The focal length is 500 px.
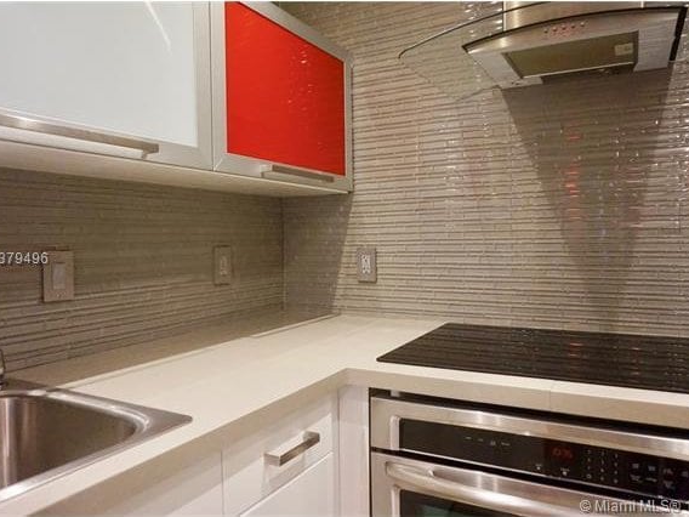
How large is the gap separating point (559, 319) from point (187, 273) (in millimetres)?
1110

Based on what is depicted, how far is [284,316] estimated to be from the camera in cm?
178

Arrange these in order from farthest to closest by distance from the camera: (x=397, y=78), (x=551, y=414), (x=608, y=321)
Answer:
(x=397, y=78) → (x=608, y=321) → (x=551, y=414)

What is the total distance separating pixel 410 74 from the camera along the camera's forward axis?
1651 mm

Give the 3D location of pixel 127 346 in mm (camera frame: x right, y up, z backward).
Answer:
(-567, -230, -1323)

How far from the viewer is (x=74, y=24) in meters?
0.88

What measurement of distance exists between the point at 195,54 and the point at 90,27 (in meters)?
0.24

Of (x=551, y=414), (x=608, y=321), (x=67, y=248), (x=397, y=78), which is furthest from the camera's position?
(x=397, y=78)

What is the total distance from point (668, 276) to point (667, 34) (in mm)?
618

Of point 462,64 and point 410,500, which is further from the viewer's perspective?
point 462,64

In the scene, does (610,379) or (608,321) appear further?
(608,321)

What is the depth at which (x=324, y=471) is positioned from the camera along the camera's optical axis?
1.06 meters

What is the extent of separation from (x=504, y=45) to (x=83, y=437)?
114 centimetres

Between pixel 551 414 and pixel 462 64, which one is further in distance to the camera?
pixel 462 64

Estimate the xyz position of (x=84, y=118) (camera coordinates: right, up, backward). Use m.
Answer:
(-0.45, 0.24, -0.88)

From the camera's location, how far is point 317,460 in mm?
1036

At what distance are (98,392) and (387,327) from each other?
87 centimetres

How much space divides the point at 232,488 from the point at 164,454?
0.19 m

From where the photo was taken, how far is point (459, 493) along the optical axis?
0.96m

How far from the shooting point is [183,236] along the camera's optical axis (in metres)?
1.49

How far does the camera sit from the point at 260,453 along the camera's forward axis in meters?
0.88

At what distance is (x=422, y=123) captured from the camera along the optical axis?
1640 mm

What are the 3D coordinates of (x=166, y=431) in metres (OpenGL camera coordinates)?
(-0.26, -0.25, -0.73)
